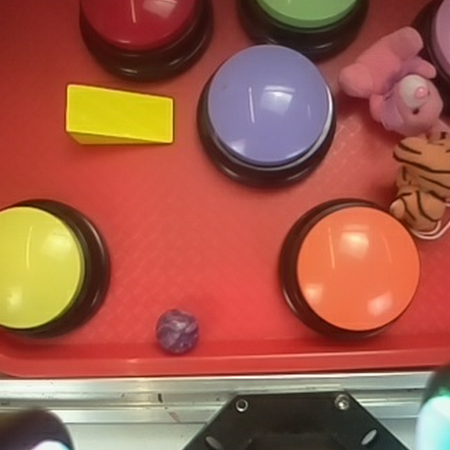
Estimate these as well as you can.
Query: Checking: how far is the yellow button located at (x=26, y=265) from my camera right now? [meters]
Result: Somewhere near 0.247 m.
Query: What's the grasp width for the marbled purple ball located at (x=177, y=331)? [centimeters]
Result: 2.4 cm, roughly.
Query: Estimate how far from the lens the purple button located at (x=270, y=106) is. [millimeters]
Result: About 259 mm from the camera.
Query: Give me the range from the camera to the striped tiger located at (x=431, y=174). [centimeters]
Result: Close to 25.4 cm.
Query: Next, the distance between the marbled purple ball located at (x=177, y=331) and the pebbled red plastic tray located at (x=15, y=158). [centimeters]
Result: Somewhere around 15.5 cm.
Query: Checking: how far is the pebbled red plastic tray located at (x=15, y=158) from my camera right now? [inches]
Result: I'd estimate 11.3 in.
